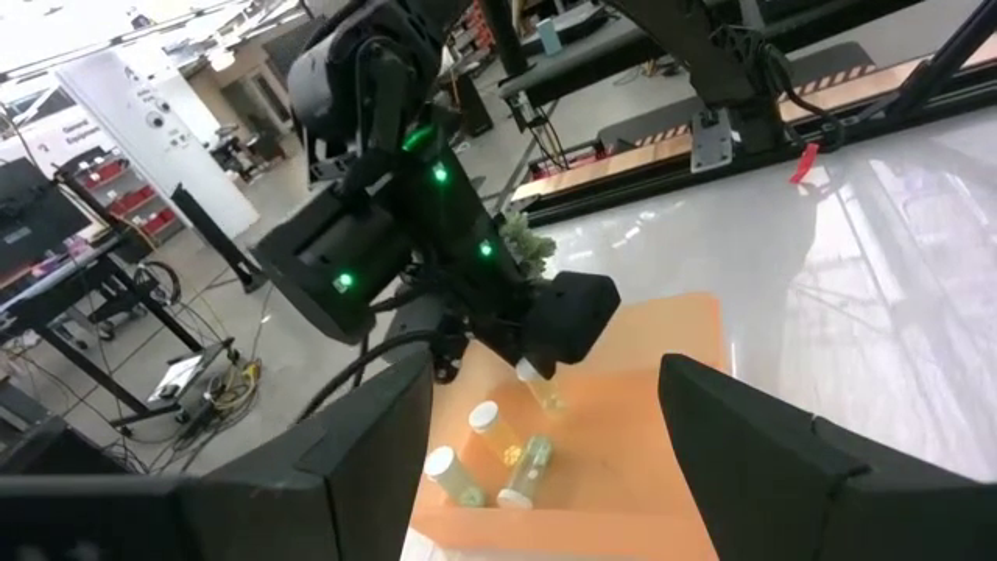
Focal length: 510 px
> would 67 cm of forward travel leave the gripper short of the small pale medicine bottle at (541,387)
No
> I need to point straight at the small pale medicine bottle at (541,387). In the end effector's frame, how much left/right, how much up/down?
Right 2.1 cm; down 16.6 cm
